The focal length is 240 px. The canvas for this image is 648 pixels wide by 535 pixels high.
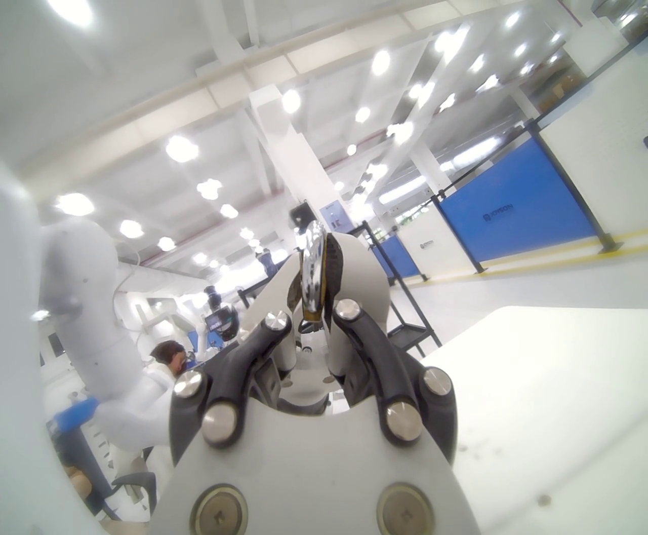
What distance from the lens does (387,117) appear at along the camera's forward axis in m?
4.734

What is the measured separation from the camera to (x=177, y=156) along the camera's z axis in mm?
3242

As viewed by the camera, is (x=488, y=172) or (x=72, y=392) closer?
(x=488, y=172)

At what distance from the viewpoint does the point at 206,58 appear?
269.8 centimetres

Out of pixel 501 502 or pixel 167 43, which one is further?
pixel 167 43

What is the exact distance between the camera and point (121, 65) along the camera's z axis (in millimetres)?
2293

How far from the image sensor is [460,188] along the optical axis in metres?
2.803

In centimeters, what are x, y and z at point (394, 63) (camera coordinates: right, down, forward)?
(118.1, -304.0, 362.0)

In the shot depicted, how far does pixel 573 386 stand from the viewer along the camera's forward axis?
30.2 cm

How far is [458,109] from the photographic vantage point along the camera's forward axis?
5114 millimetres

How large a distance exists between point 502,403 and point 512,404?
0.049 feet

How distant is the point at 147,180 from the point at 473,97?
638.8 cm

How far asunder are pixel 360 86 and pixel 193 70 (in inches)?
96.14

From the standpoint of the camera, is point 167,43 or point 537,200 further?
point 167,43

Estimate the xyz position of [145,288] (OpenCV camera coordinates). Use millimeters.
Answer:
(-3588, 609, 4957)

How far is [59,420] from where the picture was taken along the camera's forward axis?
1905 mm

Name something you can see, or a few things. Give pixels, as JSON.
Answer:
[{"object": "brass lock", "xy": [310, 271]}]

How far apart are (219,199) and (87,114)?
2270mm
